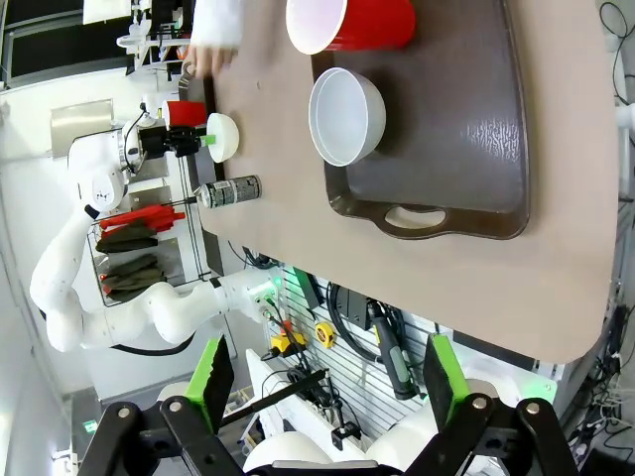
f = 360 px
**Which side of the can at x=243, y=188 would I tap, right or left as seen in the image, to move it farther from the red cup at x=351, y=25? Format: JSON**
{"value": "right"}

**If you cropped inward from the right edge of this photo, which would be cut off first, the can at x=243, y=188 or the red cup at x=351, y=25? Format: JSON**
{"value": "the red cup"}

